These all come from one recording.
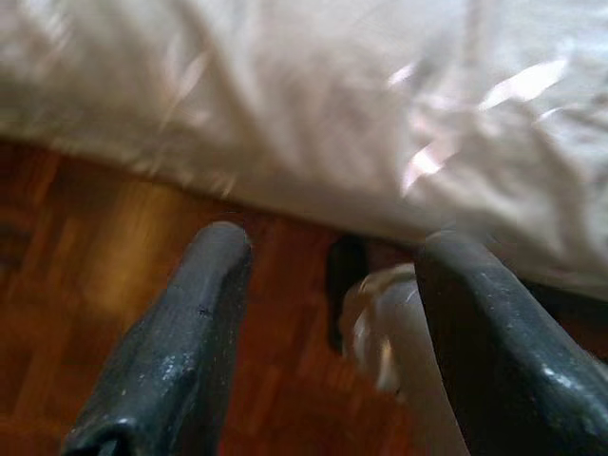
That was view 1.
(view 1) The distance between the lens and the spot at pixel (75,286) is 0.767 m.
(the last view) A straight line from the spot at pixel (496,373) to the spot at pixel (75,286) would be 0.871 m long.
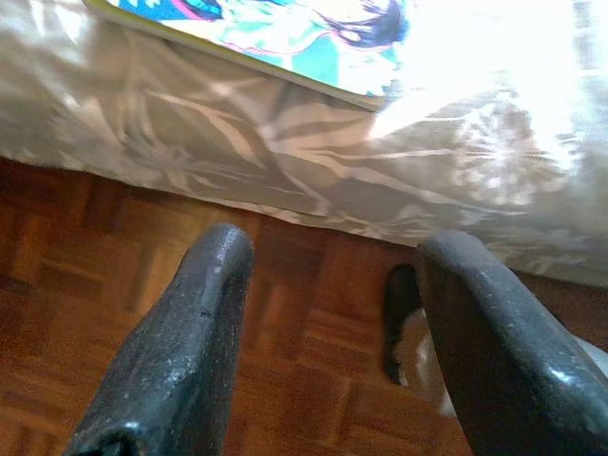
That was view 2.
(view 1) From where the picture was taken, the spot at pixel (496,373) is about 0.063 m away.
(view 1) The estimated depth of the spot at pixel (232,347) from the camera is 0.079 m.
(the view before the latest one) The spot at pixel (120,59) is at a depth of 0.235 m.
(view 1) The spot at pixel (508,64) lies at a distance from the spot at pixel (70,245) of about 0.832 m.
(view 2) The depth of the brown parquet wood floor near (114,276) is 0.745 m.
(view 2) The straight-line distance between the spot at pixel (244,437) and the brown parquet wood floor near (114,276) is 0.404 m.
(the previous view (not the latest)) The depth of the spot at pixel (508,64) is 0.207 m.
